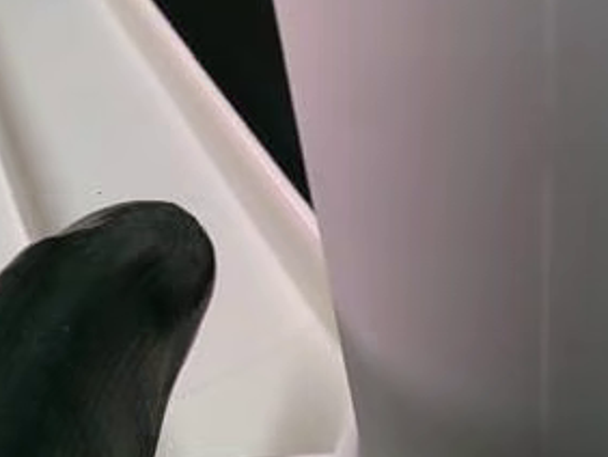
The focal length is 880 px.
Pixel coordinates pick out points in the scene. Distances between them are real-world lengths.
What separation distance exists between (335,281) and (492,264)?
17mm

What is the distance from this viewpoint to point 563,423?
2.50 inches

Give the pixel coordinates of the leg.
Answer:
[548,76]

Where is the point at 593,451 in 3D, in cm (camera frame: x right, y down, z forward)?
(2.2, 1.7, 6.5)

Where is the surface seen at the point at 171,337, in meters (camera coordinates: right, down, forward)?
(-0.012, 0.010, 0.085)

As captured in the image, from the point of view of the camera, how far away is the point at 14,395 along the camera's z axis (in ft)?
0.215

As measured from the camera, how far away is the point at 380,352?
2.67 inches

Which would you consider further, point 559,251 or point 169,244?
point 169,244

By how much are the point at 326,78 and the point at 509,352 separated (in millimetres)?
23

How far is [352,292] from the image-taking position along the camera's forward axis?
0.068 m

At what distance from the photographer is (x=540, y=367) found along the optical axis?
0.060 m

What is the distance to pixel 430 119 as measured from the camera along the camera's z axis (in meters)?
0.053

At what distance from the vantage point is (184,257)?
0.297 ft

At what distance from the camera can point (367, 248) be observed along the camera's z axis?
0.062 metres
